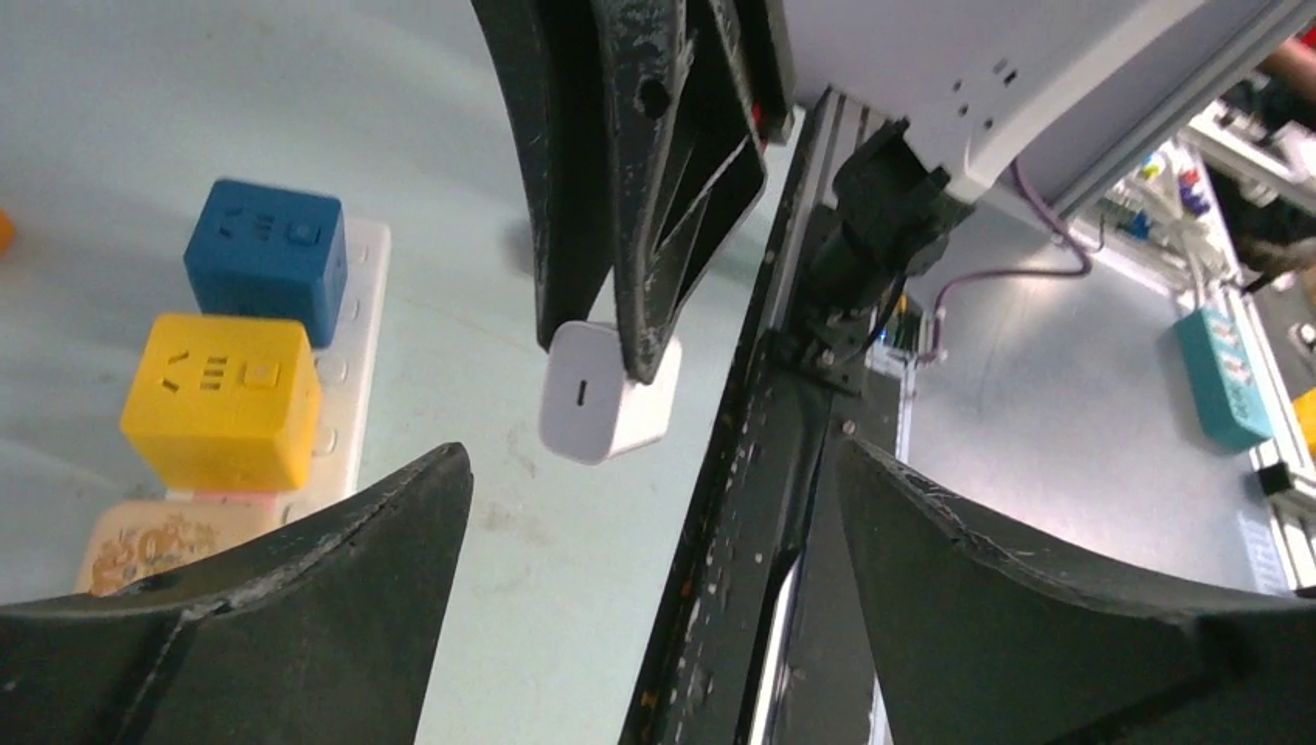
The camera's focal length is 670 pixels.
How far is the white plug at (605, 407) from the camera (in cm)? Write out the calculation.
Real size ≈ 3.9 cm
Edge pixels: (596, 462), (618, 335)
Size in pixels = √((618 - 596)² + (462 - 335)²) = 129 px
Distance = focal length × real size / size in pixels = 670 × 3.9 / 129 = 20.3 cm
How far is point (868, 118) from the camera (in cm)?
75.0
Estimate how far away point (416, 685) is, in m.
0.115
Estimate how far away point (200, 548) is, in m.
0.246
